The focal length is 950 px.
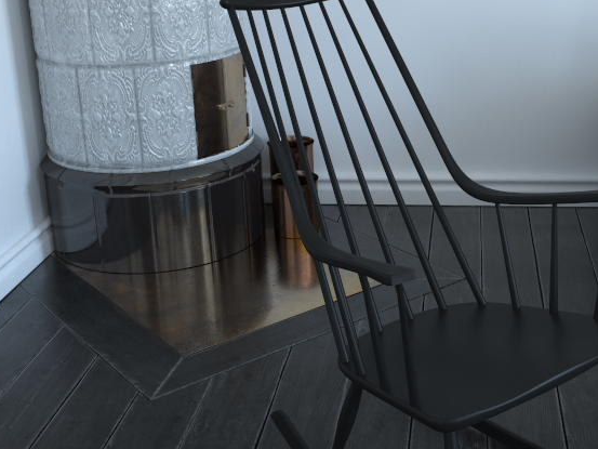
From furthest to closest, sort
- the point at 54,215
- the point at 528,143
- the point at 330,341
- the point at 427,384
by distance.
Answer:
1. the point at 528,143
2. the point at 54,215
3. the point at 330,341
4. the point at 427,384

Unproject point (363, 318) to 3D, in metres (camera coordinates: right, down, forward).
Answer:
(0.19, 0.27, 2.76)

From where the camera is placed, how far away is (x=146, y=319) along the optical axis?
2809 mm

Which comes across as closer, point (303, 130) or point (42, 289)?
point (42, 289)

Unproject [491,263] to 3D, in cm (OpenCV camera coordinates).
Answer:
(62, 12, 306)

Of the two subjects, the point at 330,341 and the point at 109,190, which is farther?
the point at 109,190

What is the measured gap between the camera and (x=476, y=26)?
335 cm

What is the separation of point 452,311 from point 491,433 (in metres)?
0.33

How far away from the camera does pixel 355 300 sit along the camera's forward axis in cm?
286

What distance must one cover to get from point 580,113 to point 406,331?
6.98ft

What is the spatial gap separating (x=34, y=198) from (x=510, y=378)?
206cm

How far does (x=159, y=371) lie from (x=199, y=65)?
997mm

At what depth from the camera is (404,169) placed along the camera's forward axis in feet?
11.8

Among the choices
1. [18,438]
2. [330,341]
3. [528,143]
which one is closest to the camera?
[18,438]

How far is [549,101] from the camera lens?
3.40 m

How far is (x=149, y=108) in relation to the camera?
2.96m

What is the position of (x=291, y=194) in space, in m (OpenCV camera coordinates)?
(-0.01, -0.06, 1.82)

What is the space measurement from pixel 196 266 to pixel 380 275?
1.74 m

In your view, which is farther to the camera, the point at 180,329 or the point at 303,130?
the point at 303,130

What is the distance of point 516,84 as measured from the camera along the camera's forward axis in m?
3.40

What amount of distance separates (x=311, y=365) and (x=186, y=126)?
93 centimetres

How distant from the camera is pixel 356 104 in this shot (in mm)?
3524

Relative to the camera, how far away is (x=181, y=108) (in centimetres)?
299
